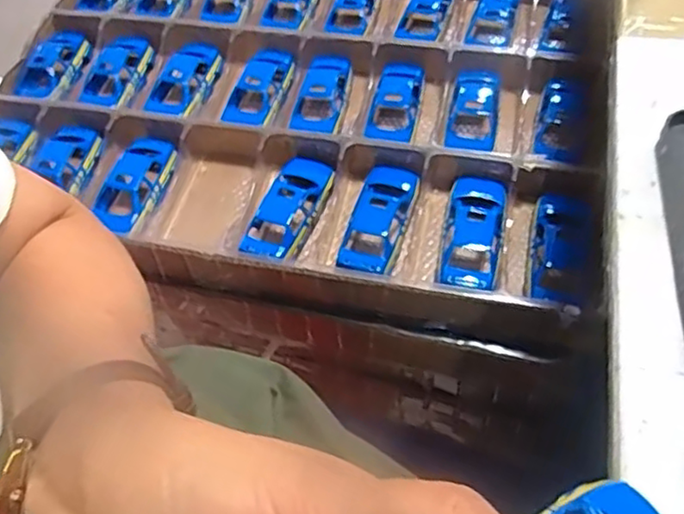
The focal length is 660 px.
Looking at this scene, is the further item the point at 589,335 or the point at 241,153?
the point at 241,153

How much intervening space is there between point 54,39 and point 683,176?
70.6 cm

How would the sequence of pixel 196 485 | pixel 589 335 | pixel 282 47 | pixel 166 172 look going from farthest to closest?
pixel 282 47 > pixel 166 172 > pixel 589 335 > pixel 196 485

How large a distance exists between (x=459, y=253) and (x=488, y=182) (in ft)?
0.252

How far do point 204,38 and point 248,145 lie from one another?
182 mm

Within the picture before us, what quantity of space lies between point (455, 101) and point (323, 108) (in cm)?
14.1

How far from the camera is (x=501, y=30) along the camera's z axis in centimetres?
75.0

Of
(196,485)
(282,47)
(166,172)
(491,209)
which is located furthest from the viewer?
(282,47)

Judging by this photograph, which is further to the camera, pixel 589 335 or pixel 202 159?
pixel 202 159

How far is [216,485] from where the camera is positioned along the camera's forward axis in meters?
0.144

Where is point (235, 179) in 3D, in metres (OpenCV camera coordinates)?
(-0.109, -0.079, 0.673)

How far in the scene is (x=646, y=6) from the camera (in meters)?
0.417

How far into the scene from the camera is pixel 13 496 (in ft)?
0.596

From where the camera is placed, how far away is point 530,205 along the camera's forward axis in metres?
0.614

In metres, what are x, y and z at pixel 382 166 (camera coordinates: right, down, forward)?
(0.038, -0.087, 0.629)

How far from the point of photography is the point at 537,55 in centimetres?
67.6

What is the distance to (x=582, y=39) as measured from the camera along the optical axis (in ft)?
2.328

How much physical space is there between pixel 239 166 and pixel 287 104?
85 mm

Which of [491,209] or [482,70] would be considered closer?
[491,209]

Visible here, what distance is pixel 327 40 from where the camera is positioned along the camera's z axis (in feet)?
2.348

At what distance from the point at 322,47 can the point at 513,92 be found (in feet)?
0.692

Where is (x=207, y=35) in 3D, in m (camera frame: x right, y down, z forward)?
(-0.152, -0.249, 0.744)

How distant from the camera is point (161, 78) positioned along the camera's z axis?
27.97 inches
